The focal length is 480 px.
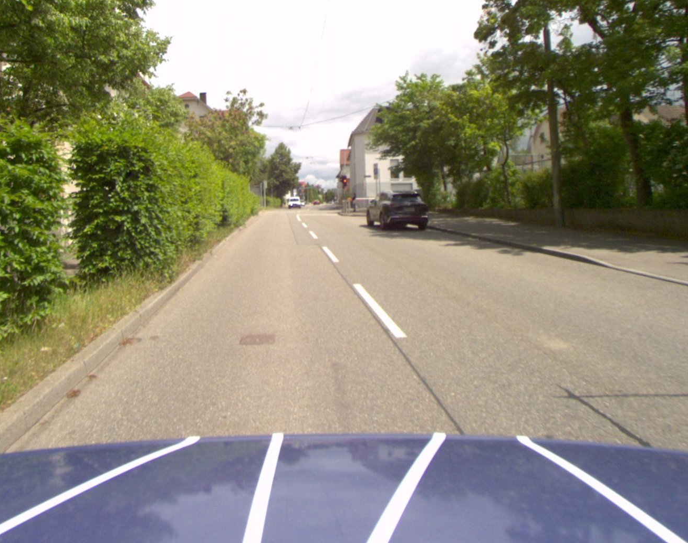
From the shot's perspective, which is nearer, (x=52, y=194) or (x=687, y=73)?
(x=52, y=194)

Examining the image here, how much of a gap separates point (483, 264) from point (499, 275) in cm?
158

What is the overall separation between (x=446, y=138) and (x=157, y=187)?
2209 centimetres

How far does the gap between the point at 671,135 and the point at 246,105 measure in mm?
16224

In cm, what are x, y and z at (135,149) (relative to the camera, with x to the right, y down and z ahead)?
(-298, -171, 625)

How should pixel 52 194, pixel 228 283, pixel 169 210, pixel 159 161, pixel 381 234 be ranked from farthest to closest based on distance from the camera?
1. pixel 381 234
2. pixel 228 283
3. pixel 169 210
4. pixel 159 161
5. pixel 52 194

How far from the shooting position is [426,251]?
1296 cm

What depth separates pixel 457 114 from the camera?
24508mm

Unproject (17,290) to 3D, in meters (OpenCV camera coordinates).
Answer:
(-3.15, 0.20, 4.26)

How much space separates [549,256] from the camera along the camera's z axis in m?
12.1

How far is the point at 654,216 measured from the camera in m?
14.4

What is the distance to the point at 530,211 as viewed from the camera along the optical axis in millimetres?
20903

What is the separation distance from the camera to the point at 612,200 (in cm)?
1653

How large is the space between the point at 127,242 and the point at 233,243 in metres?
9.72

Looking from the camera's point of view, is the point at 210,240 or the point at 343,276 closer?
the point at 343,276

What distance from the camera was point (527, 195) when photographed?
21542 millimetres

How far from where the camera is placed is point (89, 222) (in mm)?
6293

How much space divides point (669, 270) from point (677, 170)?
6084 millimetres

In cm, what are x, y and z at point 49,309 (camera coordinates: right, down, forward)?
(-302, 39, 461)

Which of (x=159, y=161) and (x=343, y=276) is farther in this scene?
(x=343, y=276)

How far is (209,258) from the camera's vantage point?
1167 cm

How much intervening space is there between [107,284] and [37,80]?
215 inches

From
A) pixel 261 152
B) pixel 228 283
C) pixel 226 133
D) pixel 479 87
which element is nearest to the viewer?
pixel 228 283
